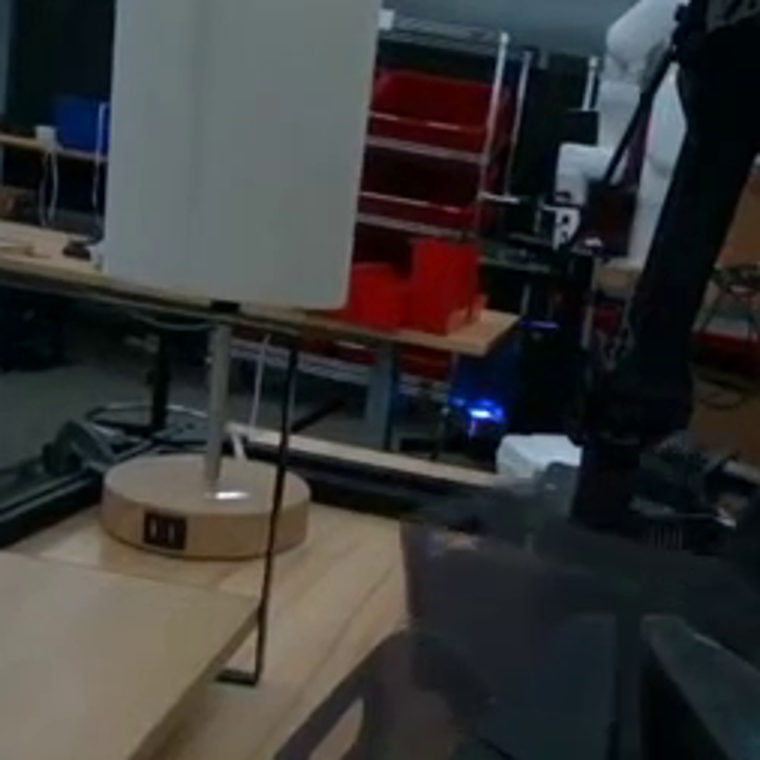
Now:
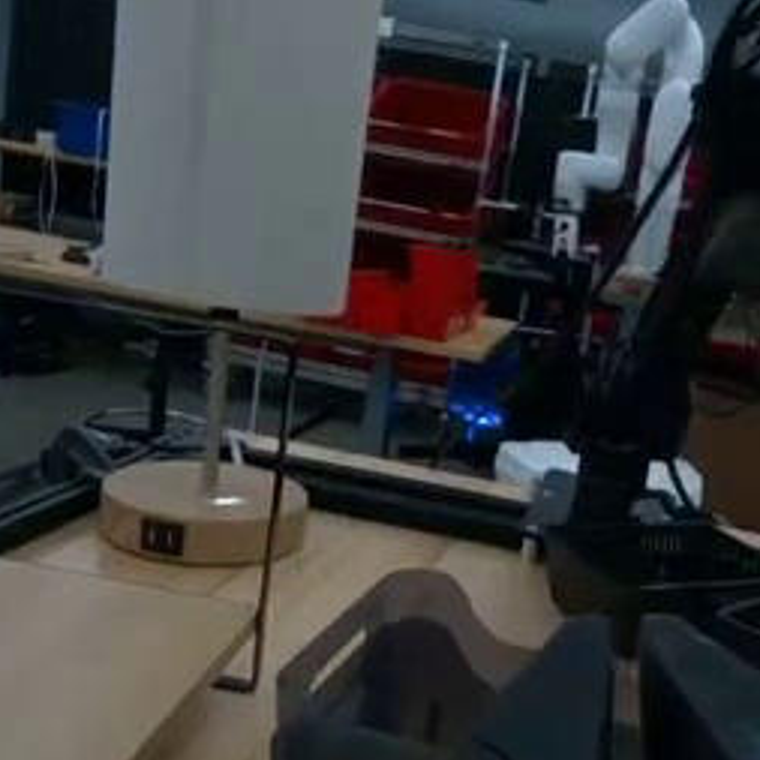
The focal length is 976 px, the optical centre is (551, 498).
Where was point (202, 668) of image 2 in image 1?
[203, 662]
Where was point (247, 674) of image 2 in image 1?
[250, 667]
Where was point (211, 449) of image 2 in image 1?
[213, 443]
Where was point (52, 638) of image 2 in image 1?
[54, 632]
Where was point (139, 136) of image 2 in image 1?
[139, 129]
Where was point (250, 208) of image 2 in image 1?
[251, 201]
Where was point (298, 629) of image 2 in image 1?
[300, 622]
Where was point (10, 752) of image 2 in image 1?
[13, 746]
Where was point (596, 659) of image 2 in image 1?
on the gripper
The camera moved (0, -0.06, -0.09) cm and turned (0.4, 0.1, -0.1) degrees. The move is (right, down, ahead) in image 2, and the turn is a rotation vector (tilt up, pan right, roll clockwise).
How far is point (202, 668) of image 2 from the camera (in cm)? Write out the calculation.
In image 1: (203, 662)
Lens distortion: small
Without the rotation = (203, 662) rotated by (-0.4, -0.1, 0.1) degrees = (200, 669)
Shift in x = 200 − 202 = -2 px, too small to triangulate
Depth by eye ≈ 44.3 cm
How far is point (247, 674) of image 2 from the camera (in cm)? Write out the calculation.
In image 1: (250, 667)
Lens distortion: small
Without the rotation = (250, 667) rotated by (-0.4, -0.1, 0.1) degrees = (247, 674)
Shift in x = 247 − 247 = 0 px, too small to triangulate
Depth by eye ≈ 51.8 cm
